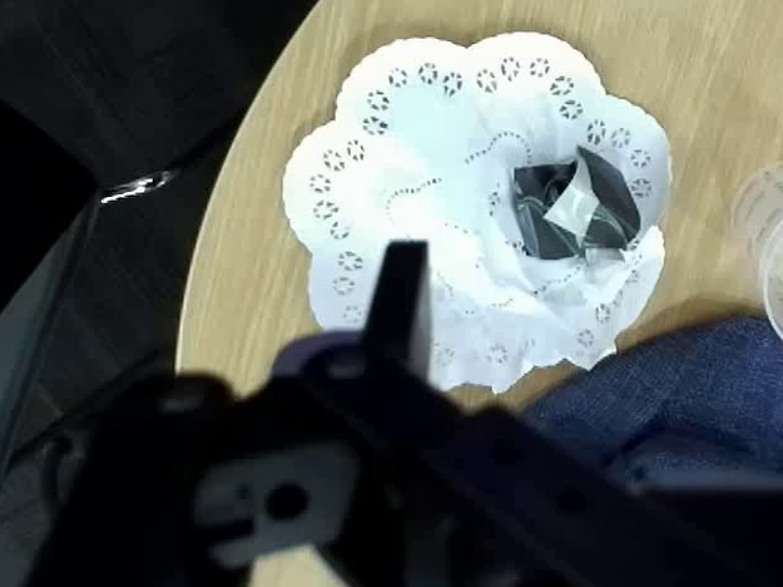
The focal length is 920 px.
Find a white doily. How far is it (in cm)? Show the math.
Pixel: (452, 113)
Endpoints: (291, 224), (664, 202)
Size in pixels = √((664 − 291)² + (224 − 202)²) = 374 px
True size ≈ 22.2 cm
Distance from the camera = focal length × true size ÷ size in pixels = 920 × 22.2 ÷ 374 = 54.6 cm
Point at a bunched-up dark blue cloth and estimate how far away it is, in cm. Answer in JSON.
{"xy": [703, 404], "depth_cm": 58.2}
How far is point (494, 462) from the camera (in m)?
0.090
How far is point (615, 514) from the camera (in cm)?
8.3
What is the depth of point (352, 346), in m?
0.119
